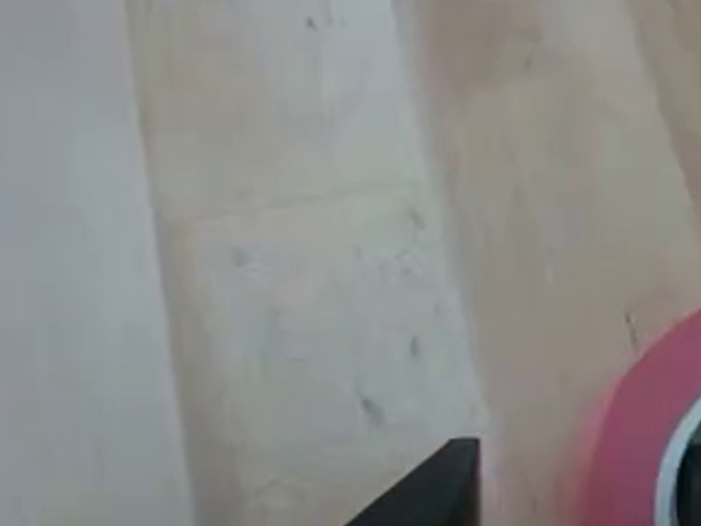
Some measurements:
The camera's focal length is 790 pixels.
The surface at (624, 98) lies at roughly 5 inches from the camera.
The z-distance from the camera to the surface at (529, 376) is 5 inches.
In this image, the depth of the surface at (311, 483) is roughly 5 inches.
